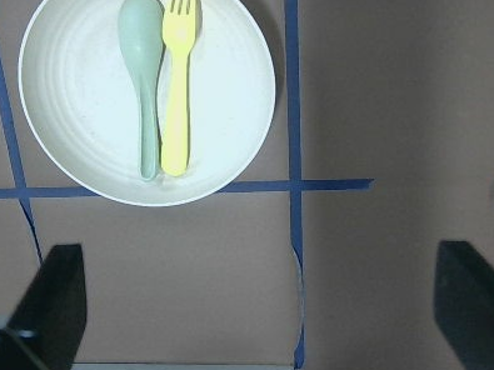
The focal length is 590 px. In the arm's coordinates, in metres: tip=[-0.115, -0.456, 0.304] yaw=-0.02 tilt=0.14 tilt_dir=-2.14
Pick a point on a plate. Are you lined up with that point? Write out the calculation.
Plate: pixel (75, 94)
Spot straight below the gripper: (268, 45)
Error right in the picture ≈ -0.157 m
Error up in the picture ≈ -0.046 m
Picture right, in the arm's axes = (cos(yaw), sin(yaw)) = (cos(-0.02), sin(-0.02)) = (1.000, -0.020)
Picture up, in the arm's axes = (-sin(yaw), cos(yaw)) = (0.020, 1.000)
Move = error right × picture right + error up × picture up = -0.157 × (1.000, -0.020) + (-0.046) × (0.020, 1.000) = (-0.158, -0.043) m
New position = tip + move = (-0.115, -0.456) + (-0.158, -0.043) = (-0.273, -0.499) m
Length of the move = √((-0.158)² + (-0.043)²) = 0.164 m
Lined up (within 0.02 m)? 0.164 ≥ 0.02, so no
